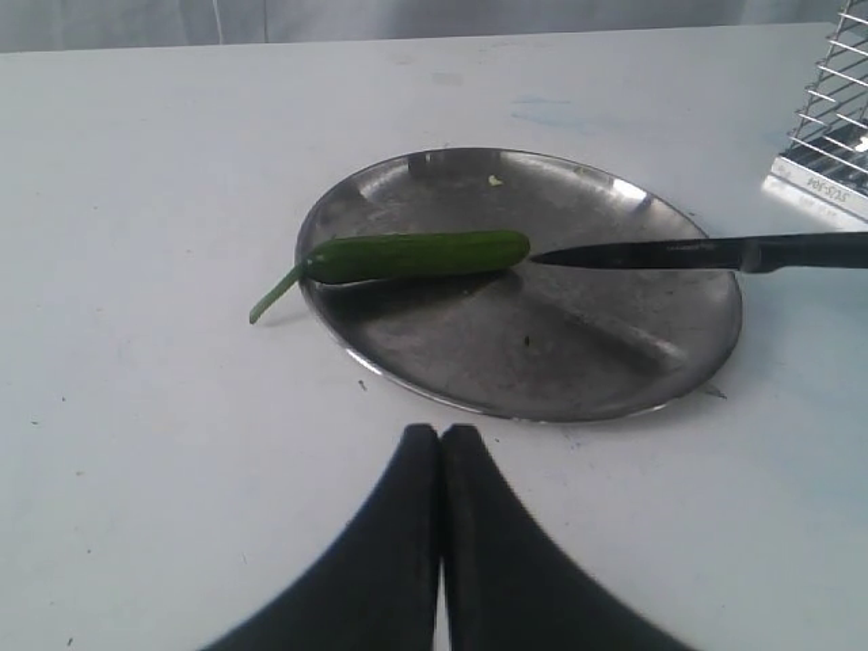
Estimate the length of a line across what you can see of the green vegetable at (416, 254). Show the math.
True size ≈ 13.5 cm
Opposite edges: (276, 285), (518, 232)
Size in the image = √((518 − 276)² + (285 − 232)²) = 248 px
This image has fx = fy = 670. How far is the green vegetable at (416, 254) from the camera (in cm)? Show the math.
Depth = focal length × true size ÷ size in the image = 670 × 13.5 ÷ 248 = 36.5 cm
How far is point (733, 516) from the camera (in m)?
0.267
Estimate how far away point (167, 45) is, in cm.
70.3
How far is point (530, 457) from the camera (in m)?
0.282
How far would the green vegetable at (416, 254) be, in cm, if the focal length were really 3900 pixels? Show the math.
Depth = focal length × true size ÷ size in the image = 3900 × 13.5 ÷ 248 = 212.3 cm
